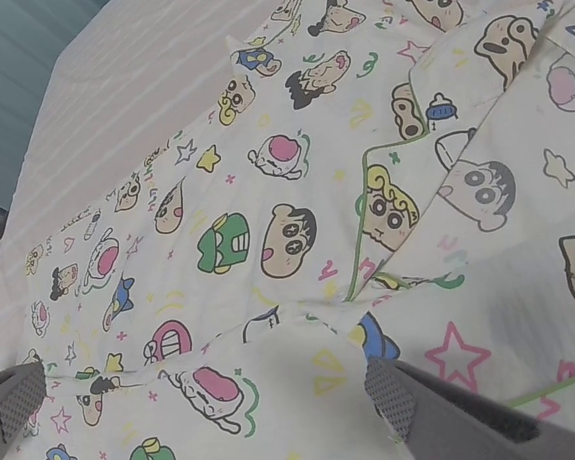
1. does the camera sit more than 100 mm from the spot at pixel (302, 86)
Yes.
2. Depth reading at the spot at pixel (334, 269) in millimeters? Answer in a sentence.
The spot at pixel (334, 269) sits about 202 mm away.
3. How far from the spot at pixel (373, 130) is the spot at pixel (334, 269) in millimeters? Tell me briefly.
About 94 mm apart.
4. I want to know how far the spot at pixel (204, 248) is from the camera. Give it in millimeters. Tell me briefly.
About 260 mm from the camera.
